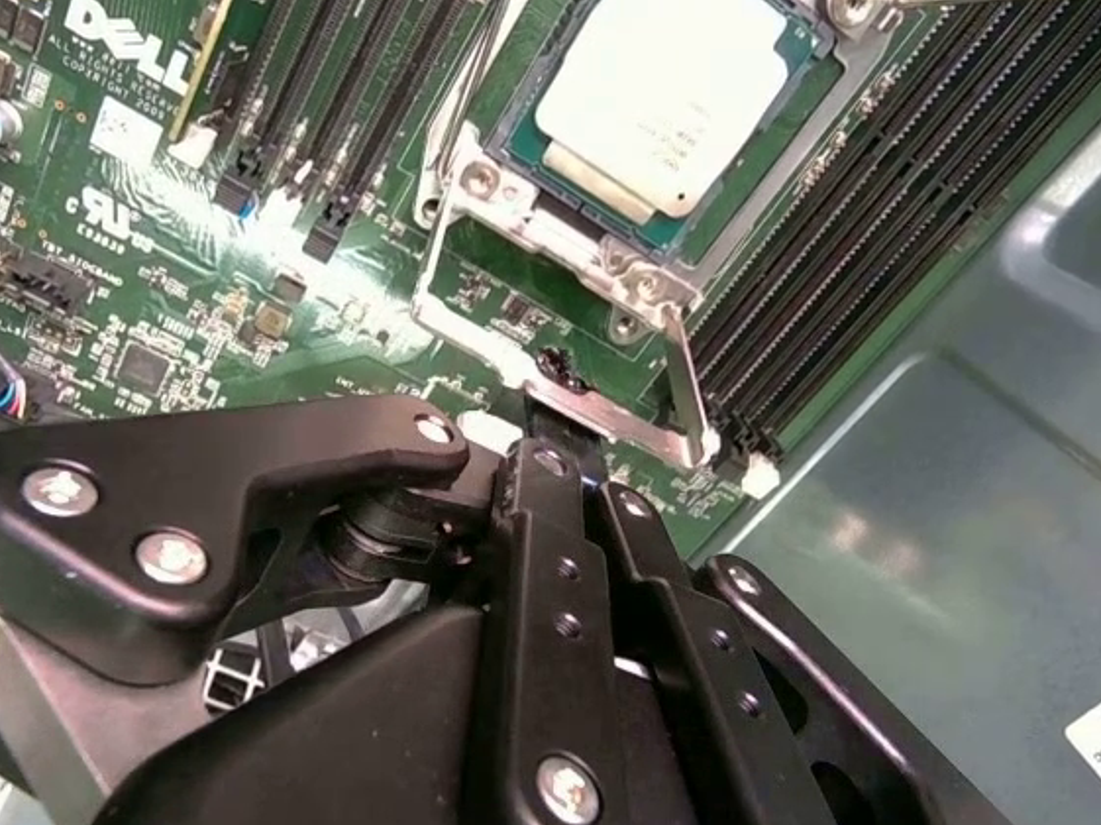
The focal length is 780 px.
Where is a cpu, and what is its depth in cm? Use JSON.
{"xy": [658, 87], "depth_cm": 16.1}
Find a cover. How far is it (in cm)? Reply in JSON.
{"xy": [542, 389], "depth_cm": 15.3}
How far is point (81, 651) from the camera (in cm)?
6.7
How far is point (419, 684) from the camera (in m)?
0.076
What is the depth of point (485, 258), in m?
0.188
